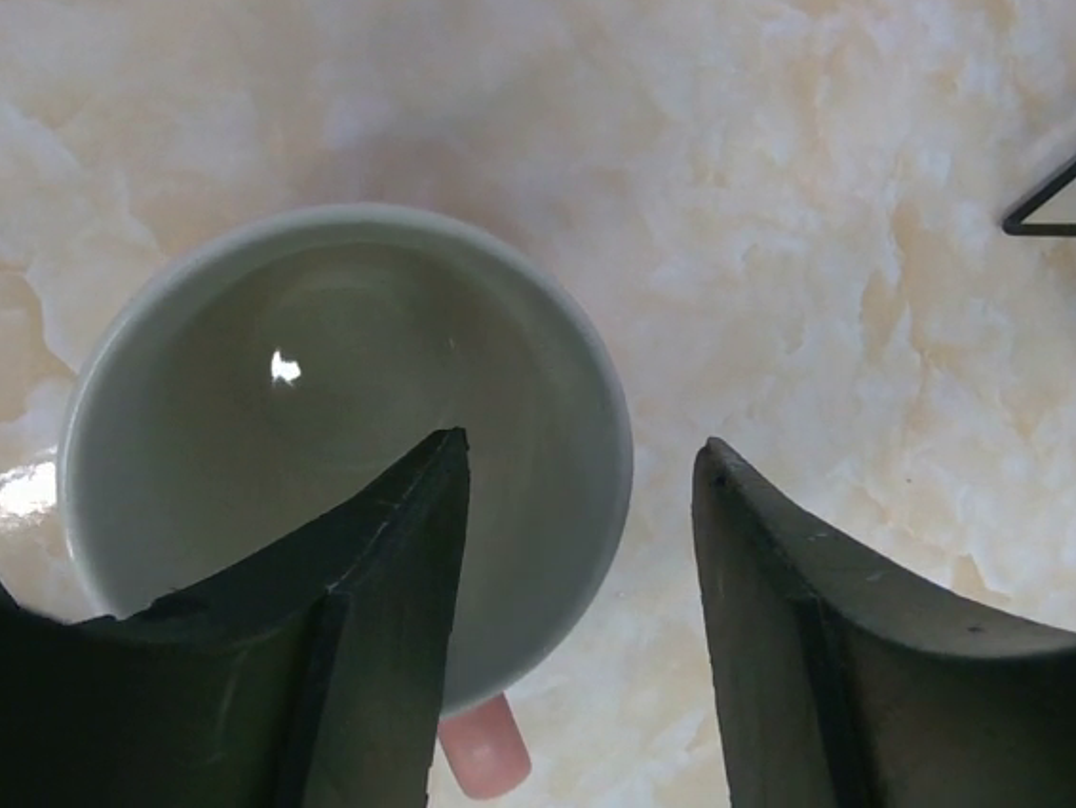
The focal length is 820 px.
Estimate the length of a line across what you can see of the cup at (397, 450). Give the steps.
True span ~ 7.8 cm
Endpoints: (92, 359), (624, 519)
Span in pixels = sqrt((624 - 92)**2 + (519 - 359)**2) = 556 px
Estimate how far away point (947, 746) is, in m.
0.052
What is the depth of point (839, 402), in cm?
25.9
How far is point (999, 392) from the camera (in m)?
0.275
